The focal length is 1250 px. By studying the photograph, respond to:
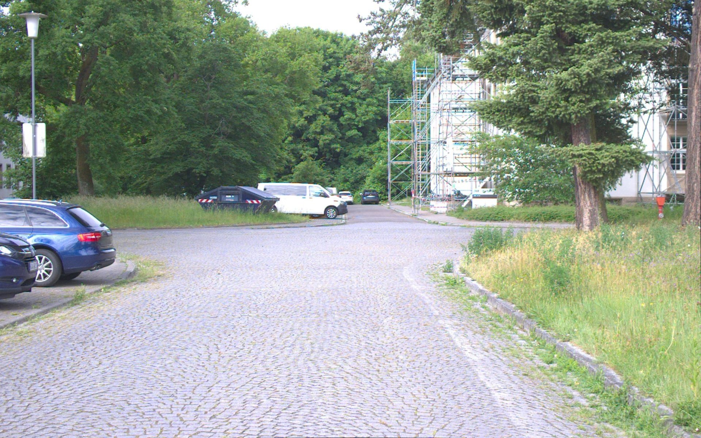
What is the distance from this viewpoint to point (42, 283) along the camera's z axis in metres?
17.1

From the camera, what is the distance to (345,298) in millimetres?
17918

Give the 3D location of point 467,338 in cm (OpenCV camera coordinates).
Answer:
(127, 130, 1327)

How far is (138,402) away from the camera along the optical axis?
894 centimetres

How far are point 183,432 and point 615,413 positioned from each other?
337 centimetres

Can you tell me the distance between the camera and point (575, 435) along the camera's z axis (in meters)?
8.35

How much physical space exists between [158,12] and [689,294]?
66338 mm

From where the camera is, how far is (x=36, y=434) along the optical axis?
309 inches

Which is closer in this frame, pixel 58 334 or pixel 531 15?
pixel 58 334

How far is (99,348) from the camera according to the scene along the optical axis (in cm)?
1228

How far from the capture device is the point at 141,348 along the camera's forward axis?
12072mm

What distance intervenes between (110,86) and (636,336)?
61.1 m

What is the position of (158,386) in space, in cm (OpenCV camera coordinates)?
(-146, 132, 968)

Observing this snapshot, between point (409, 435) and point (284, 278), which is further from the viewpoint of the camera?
point (284, 278)

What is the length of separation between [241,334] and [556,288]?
402cm

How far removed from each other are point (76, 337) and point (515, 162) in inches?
2307

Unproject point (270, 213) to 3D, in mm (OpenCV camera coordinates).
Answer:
(-3486, -51, 56065)

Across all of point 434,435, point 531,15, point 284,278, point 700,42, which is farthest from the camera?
point 700,42

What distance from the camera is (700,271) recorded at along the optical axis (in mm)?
16010

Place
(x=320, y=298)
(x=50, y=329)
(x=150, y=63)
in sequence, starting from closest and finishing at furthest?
1. (x=50, y=329)
2. (x=320, y=298)
3. (x=150, y=63)

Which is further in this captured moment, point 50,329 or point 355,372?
point 50,329

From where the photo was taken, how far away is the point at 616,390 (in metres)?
9.87

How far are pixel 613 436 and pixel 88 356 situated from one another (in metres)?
5.39
